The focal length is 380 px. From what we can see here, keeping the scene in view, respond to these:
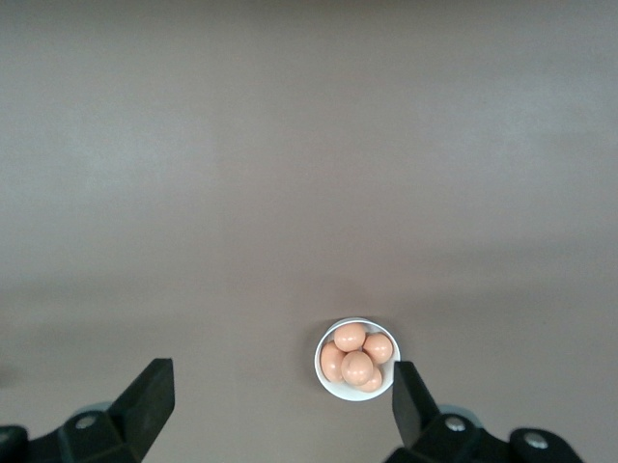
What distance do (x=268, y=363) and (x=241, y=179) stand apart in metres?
0.275

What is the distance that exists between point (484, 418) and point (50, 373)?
666 mm

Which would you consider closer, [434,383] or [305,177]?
[305,177]

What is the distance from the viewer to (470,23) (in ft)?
1.636

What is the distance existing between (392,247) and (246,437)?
1.213ft

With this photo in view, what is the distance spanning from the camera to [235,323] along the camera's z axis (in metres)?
0.552

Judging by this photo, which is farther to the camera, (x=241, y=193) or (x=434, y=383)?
(x=434, y=383)

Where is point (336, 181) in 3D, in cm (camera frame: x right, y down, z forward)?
(3.5, -7.2, 52.5)

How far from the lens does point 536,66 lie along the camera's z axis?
0.506 meters

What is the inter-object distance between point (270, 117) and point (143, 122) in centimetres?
17.7

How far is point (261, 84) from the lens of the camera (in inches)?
20.00

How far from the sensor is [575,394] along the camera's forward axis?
22.22 inches

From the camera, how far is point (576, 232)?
1.751 feet

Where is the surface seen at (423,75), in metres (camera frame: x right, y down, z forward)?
(0.153, -0.215, 0.507)

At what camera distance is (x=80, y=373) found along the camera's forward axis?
1.845 ft

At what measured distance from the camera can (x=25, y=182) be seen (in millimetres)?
525

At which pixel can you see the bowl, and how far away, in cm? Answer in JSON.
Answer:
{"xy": [352, 394], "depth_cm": 52.3}
